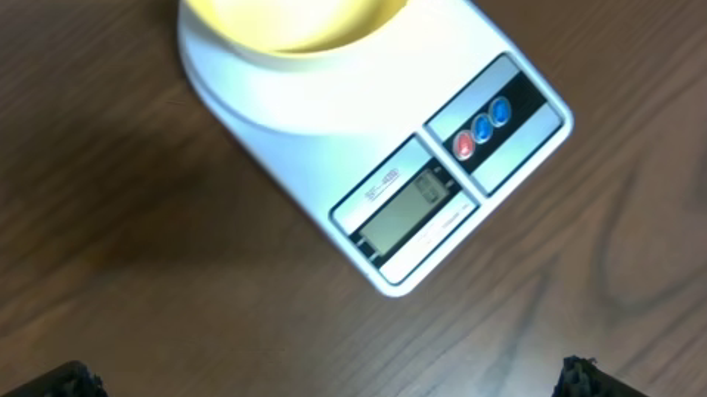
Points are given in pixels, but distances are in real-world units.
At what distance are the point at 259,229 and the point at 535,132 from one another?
0.552 ft

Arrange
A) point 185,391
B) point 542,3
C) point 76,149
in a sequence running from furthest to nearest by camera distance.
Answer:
point 542,3, point 76,149, point 185,391

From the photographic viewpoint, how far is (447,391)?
265 mm

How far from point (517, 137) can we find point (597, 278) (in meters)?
0.095

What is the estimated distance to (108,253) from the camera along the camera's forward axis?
0.266 meters

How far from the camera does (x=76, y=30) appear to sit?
0.290 metres

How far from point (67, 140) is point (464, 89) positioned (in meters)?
0.233

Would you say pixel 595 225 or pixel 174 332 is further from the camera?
pixel 595 225

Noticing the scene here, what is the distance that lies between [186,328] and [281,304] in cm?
5.5

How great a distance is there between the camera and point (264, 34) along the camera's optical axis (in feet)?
0.828

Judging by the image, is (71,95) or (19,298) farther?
(71,95)

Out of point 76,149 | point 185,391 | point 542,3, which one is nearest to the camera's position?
point 185,391

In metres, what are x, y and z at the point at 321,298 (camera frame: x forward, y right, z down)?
(0.270, -0.019, 0.057)

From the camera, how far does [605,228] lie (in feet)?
0.955

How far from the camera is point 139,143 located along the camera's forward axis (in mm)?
279

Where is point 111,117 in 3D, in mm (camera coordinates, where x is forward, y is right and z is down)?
(281, -145, -48)

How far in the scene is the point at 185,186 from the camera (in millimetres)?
277

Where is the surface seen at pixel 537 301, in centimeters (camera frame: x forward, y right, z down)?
(27.9, 10.6, 6.0)

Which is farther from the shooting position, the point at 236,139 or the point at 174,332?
the point at 236,139

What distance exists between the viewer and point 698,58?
318 mm

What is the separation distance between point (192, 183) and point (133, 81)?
0.241 ft

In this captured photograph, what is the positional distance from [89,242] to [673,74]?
0.371 m

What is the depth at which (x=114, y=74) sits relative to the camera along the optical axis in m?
0.286
